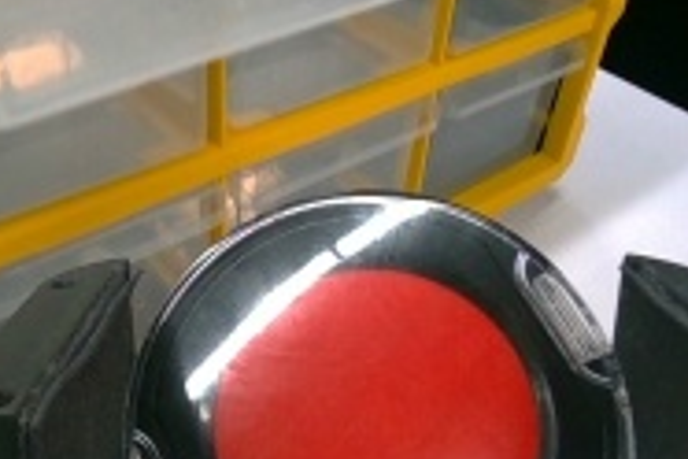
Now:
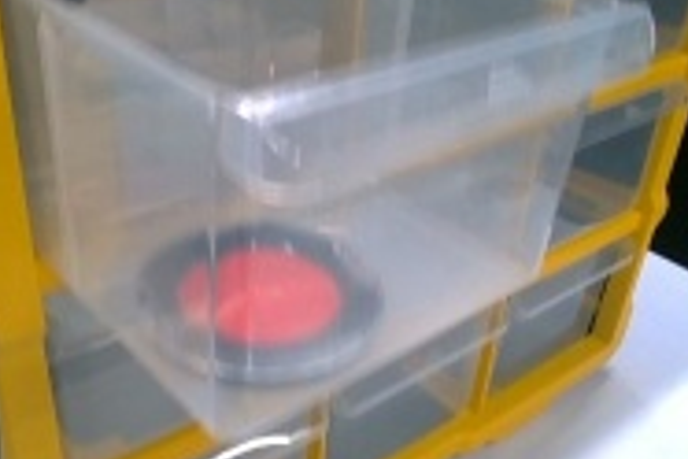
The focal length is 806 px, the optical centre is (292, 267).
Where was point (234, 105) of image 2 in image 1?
out of view
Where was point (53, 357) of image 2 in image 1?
out of view
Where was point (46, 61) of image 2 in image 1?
out of view
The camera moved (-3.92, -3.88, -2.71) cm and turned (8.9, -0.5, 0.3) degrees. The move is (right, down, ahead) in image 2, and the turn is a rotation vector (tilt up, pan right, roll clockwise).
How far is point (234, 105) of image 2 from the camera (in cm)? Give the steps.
Same point in image 1: out of view, so can't triangulate
Estimated depth ≈ 12.3 cm
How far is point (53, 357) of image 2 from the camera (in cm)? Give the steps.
Same point in image 1: out of view, so can't triangulate
Estimated depth ≈ 24.3 cm
